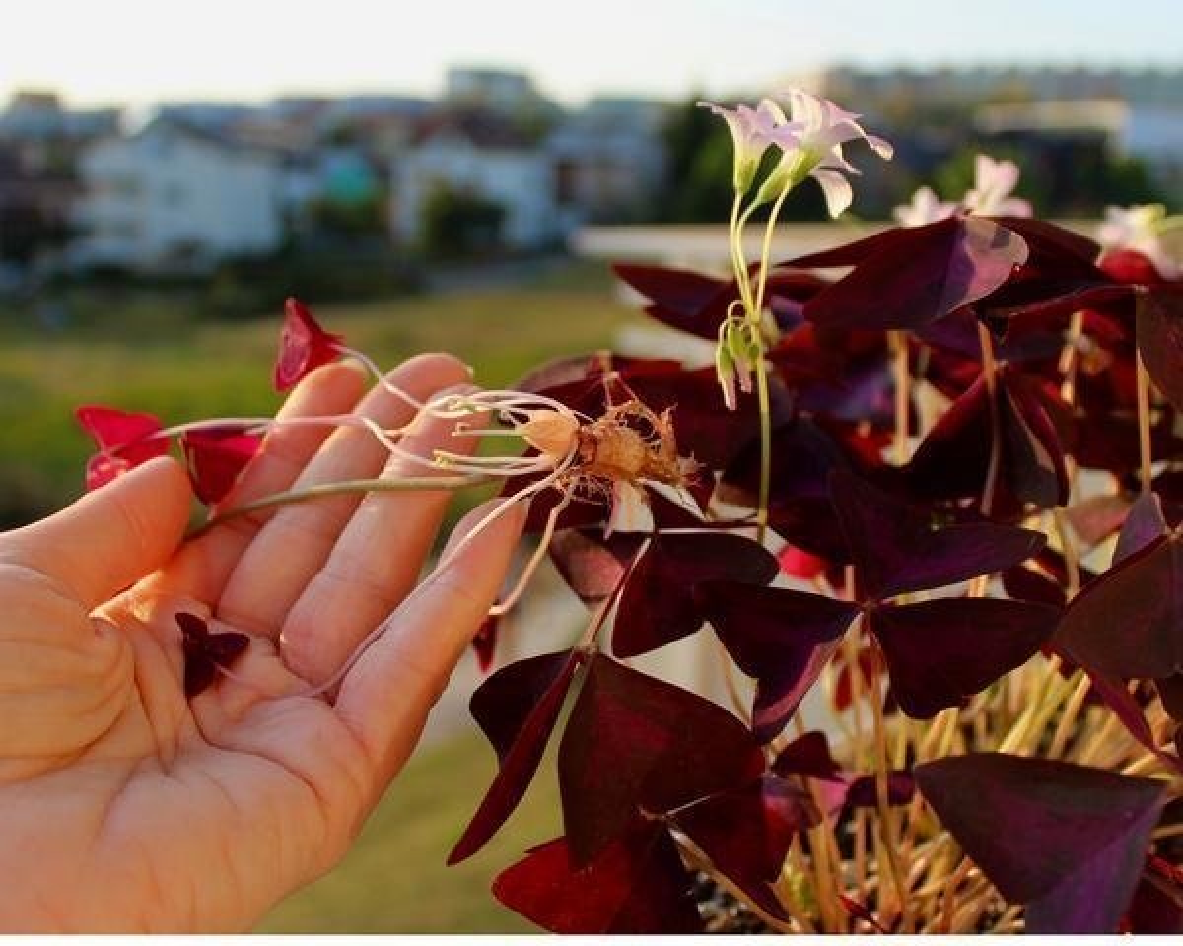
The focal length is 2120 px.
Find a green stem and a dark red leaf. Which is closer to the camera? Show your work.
Green stem: pixel (764, 377), depth ~ 44.9 cm
Dark red leaf: pixel (1047, 832), depth ~ 38.1 cm
Depths: 38.1 < 44.9
Closer: dark red leaf
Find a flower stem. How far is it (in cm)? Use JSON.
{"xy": [342, 491], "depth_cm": 48.9}
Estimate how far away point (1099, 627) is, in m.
0.404
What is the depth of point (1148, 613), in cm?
40.8
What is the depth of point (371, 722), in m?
0.480
